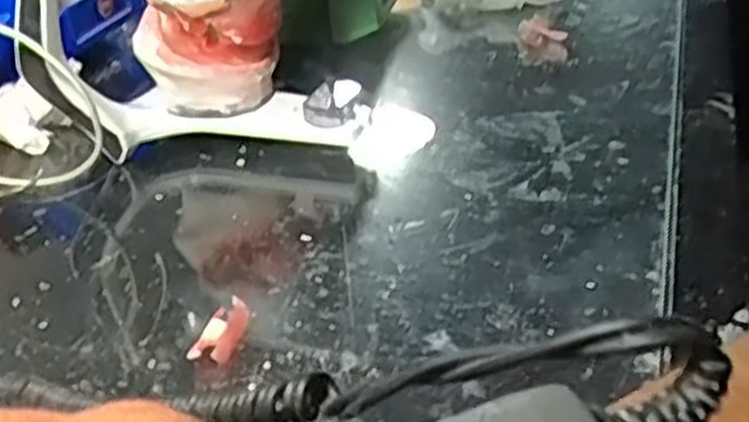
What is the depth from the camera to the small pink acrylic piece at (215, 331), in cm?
36.7
